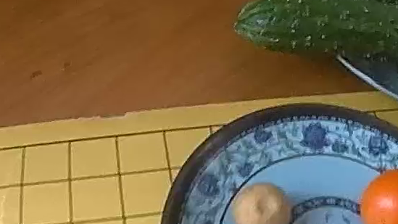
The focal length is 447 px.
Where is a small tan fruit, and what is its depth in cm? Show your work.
Location: (262, 210)
Edges: (232, 216), (291, 207)
Span in the image = √((291 - 232)² + (216 - 207)²) = 60 px
Physical span ≈ 2.4 cm
Depth = focal length × physical span / span in the image = 447 × 2.4 / 60 = 17.9 cm
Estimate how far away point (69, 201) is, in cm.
18.9
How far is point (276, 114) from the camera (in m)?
0.215
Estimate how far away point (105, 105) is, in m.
0.229
